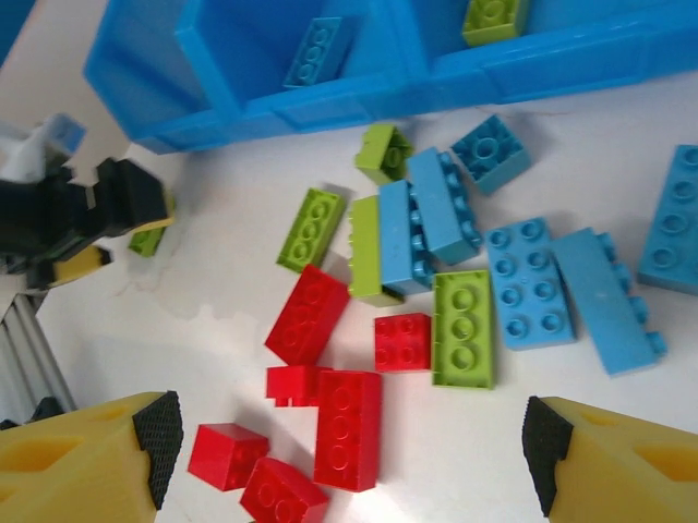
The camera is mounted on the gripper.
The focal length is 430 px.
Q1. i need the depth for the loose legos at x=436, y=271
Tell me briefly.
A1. It's about 26.0 centimetres away.

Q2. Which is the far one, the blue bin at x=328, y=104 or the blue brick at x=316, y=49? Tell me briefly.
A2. Farther: the blue brick

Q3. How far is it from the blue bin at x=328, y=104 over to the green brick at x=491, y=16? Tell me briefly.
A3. About 11.5 centimetres.

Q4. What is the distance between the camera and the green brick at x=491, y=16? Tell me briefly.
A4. 26.5 centimetres, roughly.

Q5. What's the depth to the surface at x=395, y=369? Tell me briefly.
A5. Approximately 24.0 centimetres.

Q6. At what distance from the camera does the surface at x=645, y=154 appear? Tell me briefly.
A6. Roughly 21.7 centimetres from the viewpoint.

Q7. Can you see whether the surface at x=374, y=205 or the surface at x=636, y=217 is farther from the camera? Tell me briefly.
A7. I think the surface at x=374, y=205.

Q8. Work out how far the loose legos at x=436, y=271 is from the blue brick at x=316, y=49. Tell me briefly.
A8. Looks like 21.2 centimetres.

